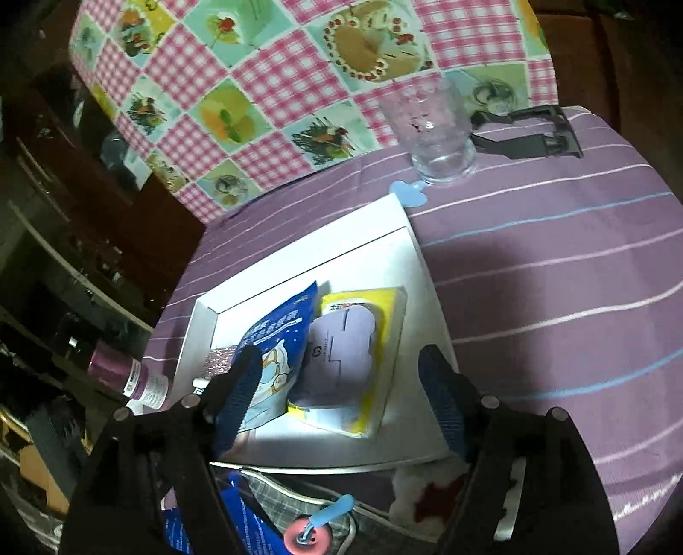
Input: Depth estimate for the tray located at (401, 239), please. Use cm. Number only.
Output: 22
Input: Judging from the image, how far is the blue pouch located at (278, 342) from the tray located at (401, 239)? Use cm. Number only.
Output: 13
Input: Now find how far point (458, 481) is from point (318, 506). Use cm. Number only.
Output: 7
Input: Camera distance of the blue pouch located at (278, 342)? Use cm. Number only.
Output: 18
